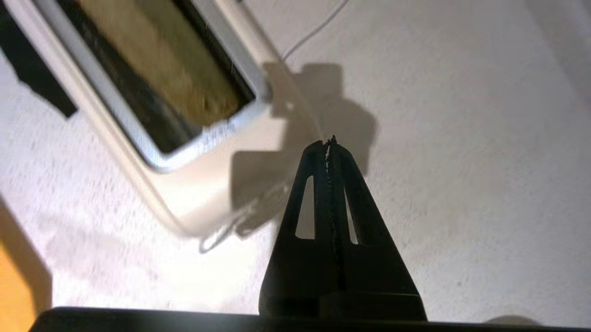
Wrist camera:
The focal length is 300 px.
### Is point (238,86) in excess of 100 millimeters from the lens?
yes

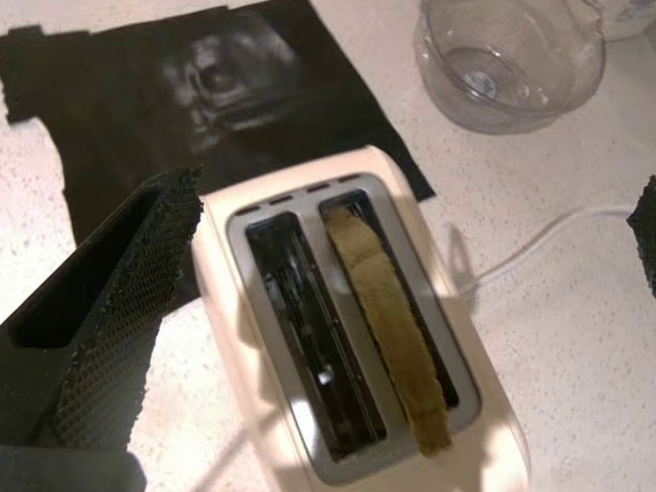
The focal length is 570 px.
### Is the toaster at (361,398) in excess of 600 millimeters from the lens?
no

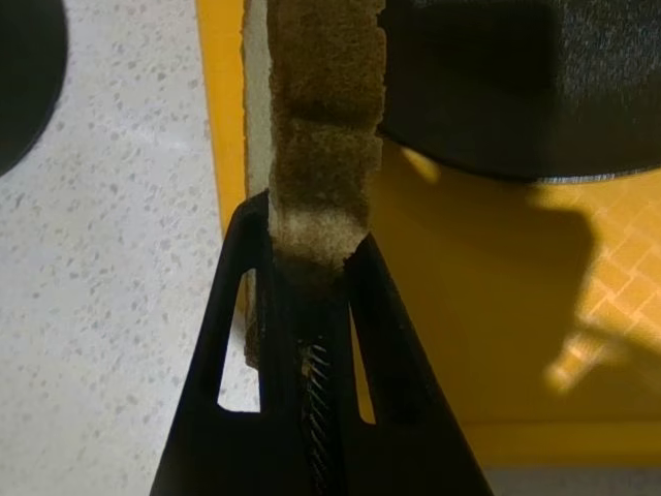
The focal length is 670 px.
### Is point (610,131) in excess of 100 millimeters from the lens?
yes

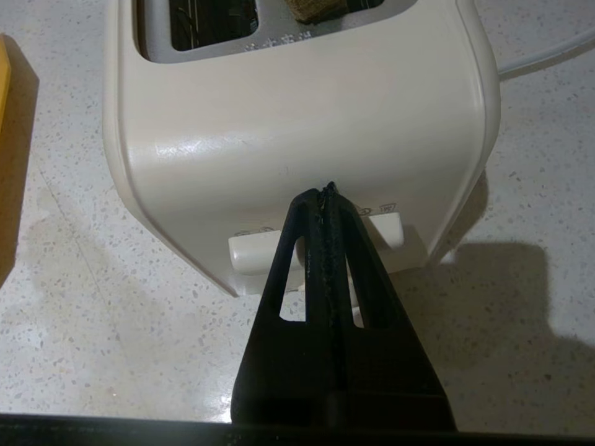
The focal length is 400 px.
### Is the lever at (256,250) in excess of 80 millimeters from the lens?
yes

